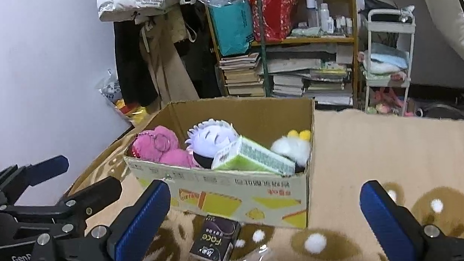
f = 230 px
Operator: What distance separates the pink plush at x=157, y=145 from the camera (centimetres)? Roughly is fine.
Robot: 28 centimetres
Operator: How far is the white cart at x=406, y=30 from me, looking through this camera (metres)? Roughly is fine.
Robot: 0.71 metres
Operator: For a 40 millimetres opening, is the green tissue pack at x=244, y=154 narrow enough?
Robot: Yes
